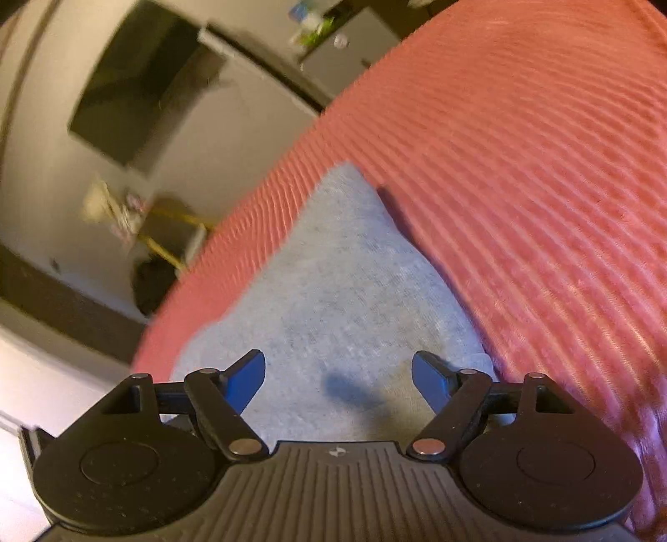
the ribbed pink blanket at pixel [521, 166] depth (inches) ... 7
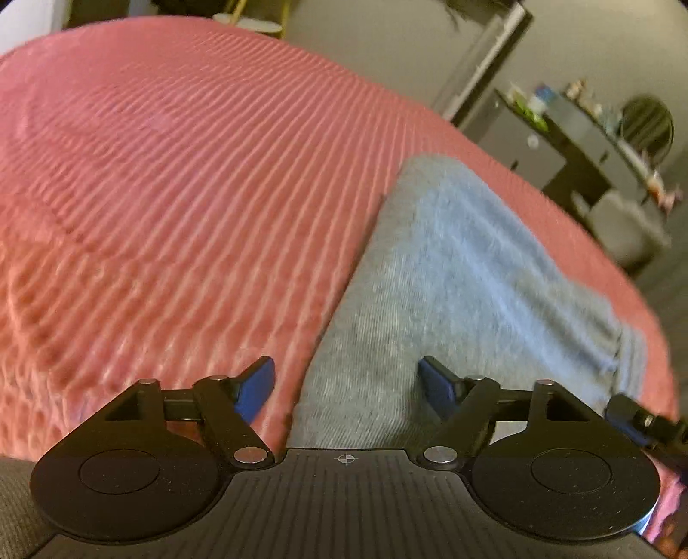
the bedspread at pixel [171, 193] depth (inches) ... 8
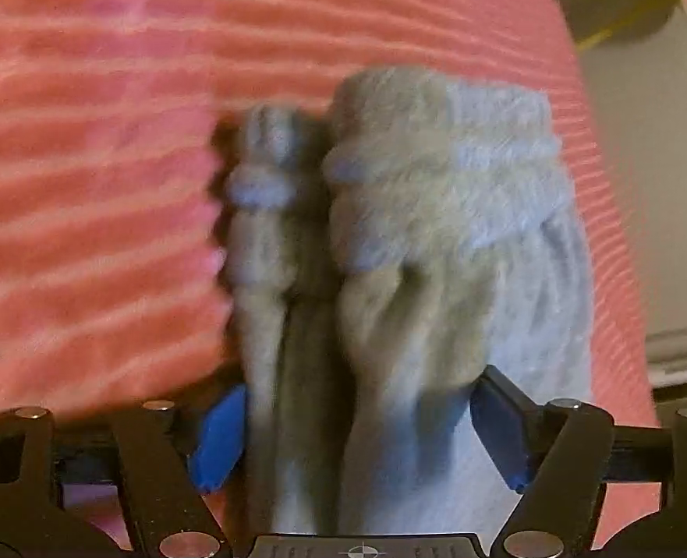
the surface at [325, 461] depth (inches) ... 6
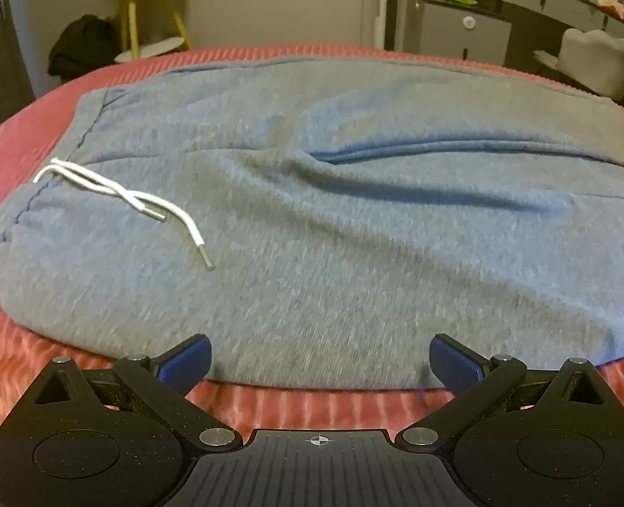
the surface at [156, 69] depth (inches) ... 20
